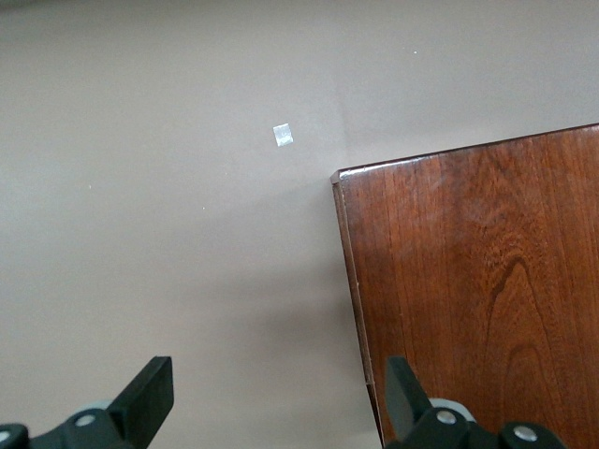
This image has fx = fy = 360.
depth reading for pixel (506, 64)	0.527 metres.
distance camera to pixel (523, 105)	0.532 metres.
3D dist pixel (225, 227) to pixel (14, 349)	0.410 metres.
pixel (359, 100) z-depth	0.538 metres.
